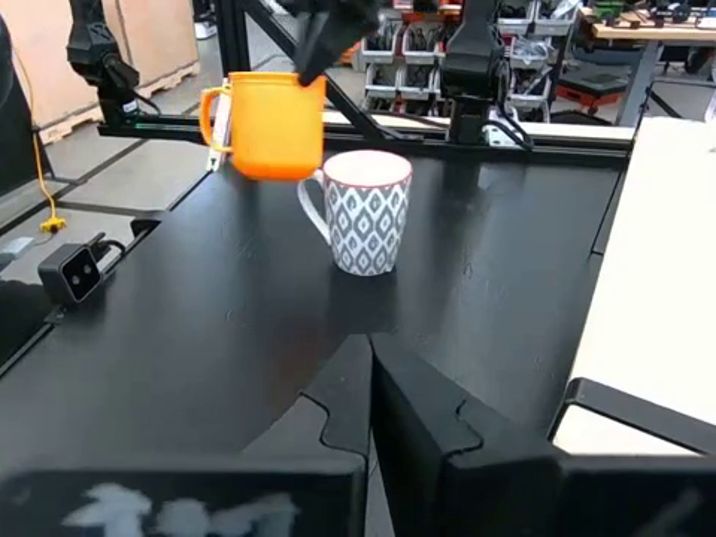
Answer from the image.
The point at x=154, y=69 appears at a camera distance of 3375 millimeters.
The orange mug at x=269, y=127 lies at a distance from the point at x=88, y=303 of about 243 millimeters.
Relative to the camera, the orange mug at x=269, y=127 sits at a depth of 409 millimeters.
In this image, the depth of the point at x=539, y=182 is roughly 664 millimeters.
